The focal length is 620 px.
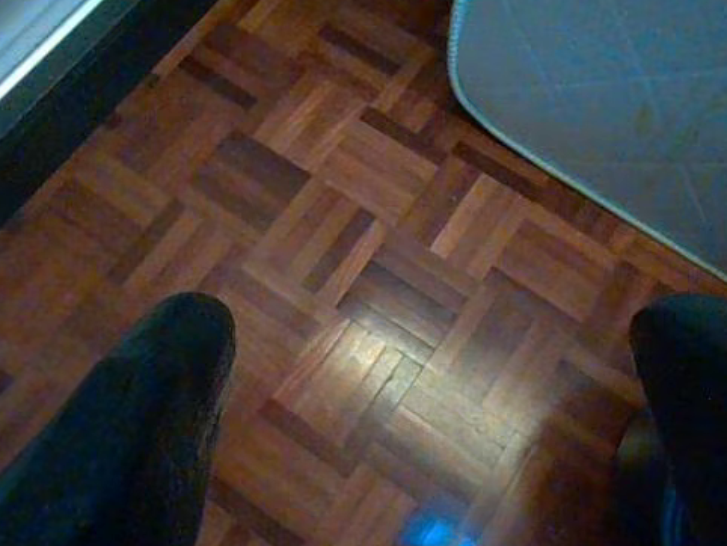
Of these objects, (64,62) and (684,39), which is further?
(64,62)

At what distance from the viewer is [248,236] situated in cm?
73.5

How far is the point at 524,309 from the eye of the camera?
0.697 metres

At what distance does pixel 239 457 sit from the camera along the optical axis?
0.653 m

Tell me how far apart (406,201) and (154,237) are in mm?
303

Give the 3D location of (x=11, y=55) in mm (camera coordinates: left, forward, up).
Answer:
(379, 678, 235)

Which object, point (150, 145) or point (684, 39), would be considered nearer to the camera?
point (684, 39)

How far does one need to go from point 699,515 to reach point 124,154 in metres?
0.791

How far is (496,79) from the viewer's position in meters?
0.672

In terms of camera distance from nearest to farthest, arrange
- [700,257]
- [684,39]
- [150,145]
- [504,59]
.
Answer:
1. [684,39]
2. [504,59]
3. [700,257]
4. [150,145]

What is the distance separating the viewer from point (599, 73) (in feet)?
1.872

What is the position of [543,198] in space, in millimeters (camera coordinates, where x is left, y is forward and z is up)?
(-220, 738, 91)

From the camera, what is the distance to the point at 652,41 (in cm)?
50.5

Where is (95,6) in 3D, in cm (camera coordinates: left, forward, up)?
(30.4, 71.4, 30.3)

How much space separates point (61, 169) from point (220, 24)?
0.280m

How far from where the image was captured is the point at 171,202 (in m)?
0.749

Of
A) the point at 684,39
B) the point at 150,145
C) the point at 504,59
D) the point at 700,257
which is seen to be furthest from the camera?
the point at 150,145

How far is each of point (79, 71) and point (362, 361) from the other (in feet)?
1.513

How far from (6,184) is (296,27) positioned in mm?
404

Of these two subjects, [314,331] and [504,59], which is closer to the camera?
[504,59]

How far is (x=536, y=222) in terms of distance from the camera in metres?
0.729

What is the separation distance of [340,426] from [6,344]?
0.385m

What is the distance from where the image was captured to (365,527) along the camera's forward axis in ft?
2.061
